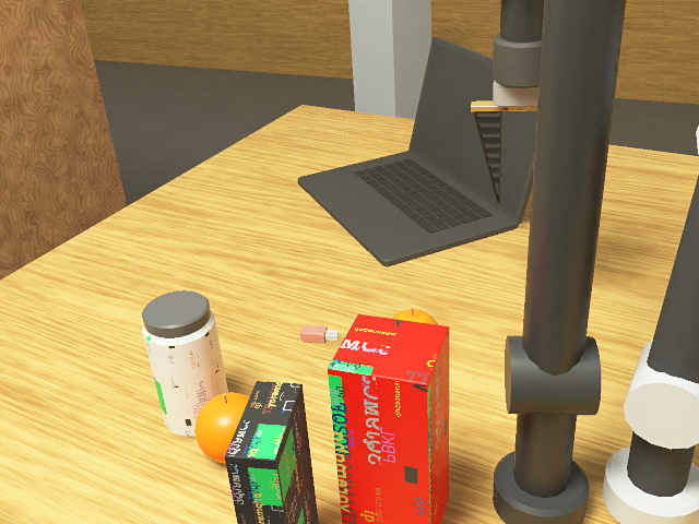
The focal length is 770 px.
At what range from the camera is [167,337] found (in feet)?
2.412

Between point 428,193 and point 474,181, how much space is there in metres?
0.076

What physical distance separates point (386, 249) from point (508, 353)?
0.494m

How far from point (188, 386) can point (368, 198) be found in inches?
22.37

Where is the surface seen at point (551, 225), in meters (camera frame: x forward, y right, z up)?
(0.529, 0.139, 0.025)

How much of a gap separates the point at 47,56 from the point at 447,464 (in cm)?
139.6

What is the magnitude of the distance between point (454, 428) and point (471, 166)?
0.564m

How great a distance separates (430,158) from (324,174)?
0.188 meters

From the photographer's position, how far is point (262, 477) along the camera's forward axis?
0.538 m

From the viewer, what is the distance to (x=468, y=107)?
4.082 feet

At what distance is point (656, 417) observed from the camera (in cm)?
60.2

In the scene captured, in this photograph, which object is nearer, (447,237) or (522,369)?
(522,369)

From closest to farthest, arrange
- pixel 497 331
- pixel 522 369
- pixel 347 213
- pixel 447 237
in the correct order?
1. pixel 522 369
2. pixel 497 331
3. pixel 447 237
4. pixel 347 213

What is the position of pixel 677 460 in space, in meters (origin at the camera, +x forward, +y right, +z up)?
(0.630, 0.270, -0.163)

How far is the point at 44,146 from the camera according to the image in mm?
1719

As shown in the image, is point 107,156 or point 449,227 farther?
point 107,156

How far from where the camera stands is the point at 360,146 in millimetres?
1473

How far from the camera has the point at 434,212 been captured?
1188 millimetres

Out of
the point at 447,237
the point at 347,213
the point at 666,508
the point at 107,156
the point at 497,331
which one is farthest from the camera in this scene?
the point at 107,156

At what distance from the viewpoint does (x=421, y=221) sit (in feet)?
3.817

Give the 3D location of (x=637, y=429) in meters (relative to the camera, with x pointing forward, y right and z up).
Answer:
(0.616, 0.231, -0.135)

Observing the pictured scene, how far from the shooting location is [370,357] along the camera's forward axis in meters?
0.586

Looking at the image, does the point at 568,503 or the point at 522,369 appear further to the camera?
the point at 568,503
